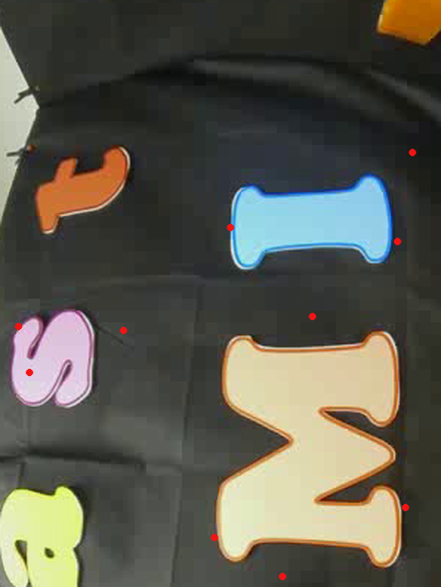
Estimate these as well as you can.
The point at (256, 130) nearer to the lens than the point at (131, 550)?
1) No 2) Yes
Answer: 1)
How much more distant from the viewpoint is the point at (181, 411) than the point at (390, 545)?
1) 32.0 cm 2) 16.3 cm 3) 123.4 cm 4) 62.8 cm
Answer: 2)
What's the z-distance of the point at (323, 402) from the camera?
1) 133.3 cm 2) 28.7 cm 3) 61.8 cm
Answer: 3)
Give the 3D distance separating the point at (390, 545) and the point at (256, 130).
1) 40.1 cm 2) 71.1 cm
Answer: 2)
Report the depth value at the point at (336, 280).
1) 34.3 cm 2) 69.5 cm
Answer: 2)
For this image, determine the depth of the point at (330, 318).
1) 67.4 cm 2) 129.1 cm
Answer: 1)
